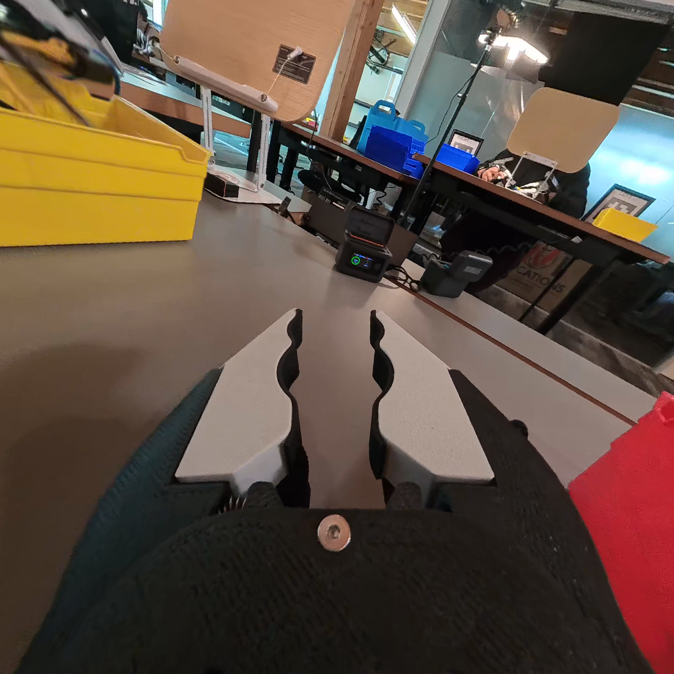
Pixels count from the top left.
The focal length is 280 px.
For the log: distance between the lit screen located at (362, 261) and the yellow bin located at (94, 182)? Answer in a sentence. Between the lit screen located at (362, 261) and the yellow bin located at (94, 182), the distance is 307 mm.
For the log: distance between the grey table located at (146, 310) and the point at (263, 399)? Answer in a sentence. Between the grey table located at (146, 310) and the point at (263, 399), the distance is 207 mm.
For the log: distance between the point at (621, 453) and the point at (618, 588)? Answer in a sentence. Between the point at (621, 453) and the point at (618, 588), the distance is 82 mm.
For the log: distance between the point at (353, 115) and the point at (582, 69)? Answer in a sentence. Between the point at (353, 115) and the point at (582, 69), the distance is 3477 mm.
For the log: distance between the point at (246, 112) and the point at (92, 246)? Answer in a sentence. Between the point at (246, 112) and the point at (92, 246), the distance is 2360 mm.
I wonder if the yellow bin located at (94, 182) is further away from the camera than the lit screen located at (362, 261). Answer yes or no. No
